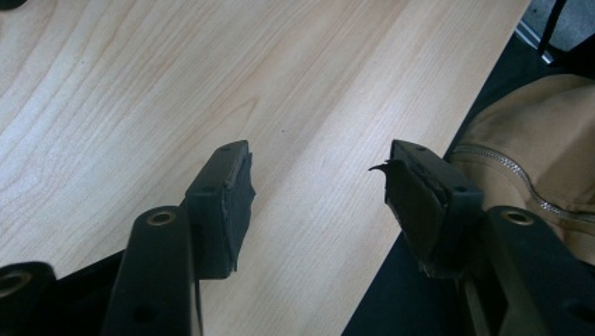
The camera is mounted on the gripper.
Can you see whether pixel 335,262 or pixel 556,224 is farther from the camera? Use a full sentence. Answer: Between pixel 335,262 and pixel 556,224, the object deeper in the scene is pixel 556,224.
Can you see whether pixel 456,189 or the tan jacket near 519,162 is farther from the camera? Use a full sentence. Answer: Between pixel 456,189 and the tan jacket near 519,162, the object deeper in the scene is the tan jacket near 519,162.
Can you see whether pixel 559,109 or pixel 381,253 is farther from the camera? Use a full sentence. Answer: Between pixel 559,109 and pixel 381,253, the object deeper in the scene is pixel 559,109.
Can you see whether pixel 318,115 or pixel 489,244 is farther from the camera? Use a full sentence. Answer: Between pixel 318,115 and pixel 489,244, the object deeper in the scene is pixel 318,115.
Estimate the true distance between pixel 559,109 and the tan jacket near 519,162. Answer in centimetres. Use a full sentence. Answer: The distance from pixel 559,109 to the tan jacket near 519,162 is 6.9 centimetres.
